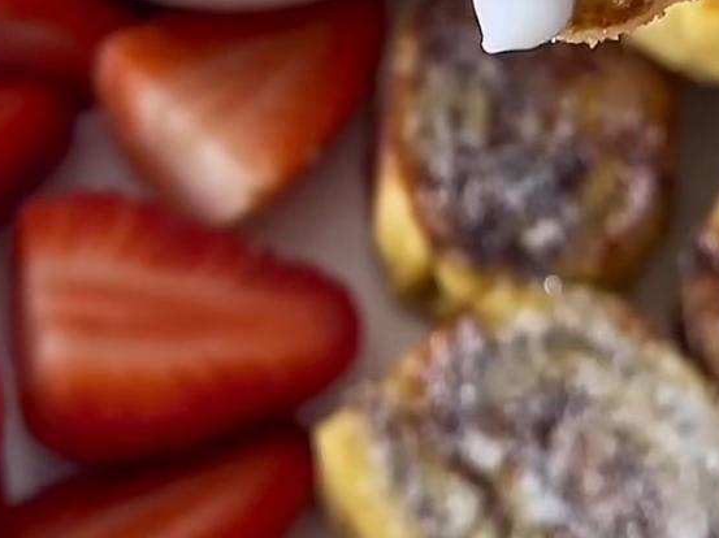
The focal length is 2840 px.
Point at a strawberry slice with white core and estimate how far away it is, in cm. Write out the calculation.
Location: (160, 328)
Endpoints: (14, 312), (355, 352)
Span in the image = sqrt((355 - 14)**2 + (352 - 312)**2) = 343 px
Real span ~ 3.7 cm
Distance from the camera = focal length * real span / span in the image = 2840 * 3.7 / 343 = 30.6 cm
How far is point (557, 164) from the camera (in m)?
0.317
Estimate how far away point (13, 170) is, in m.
0.320
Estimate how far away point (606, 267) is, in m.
0.311
